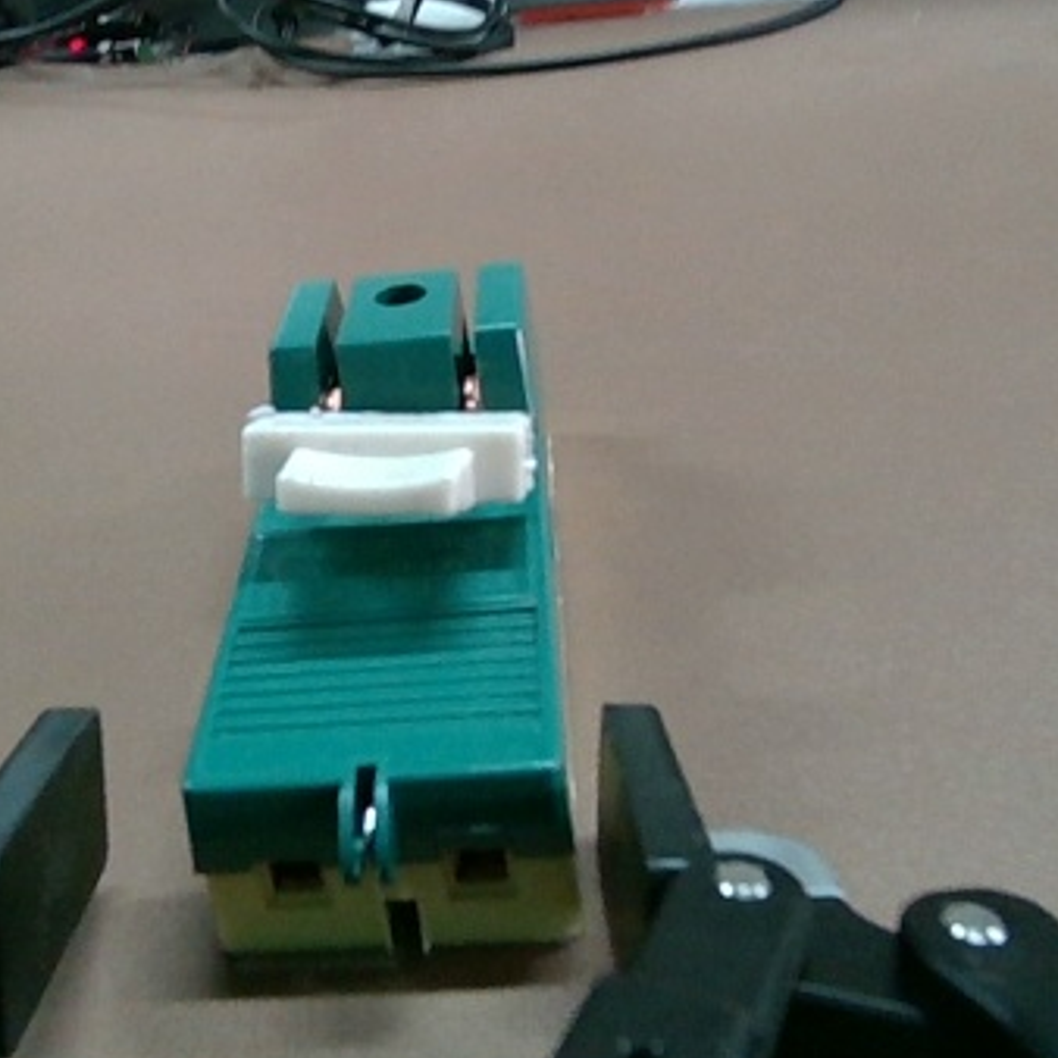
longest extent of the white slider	3.8 cm
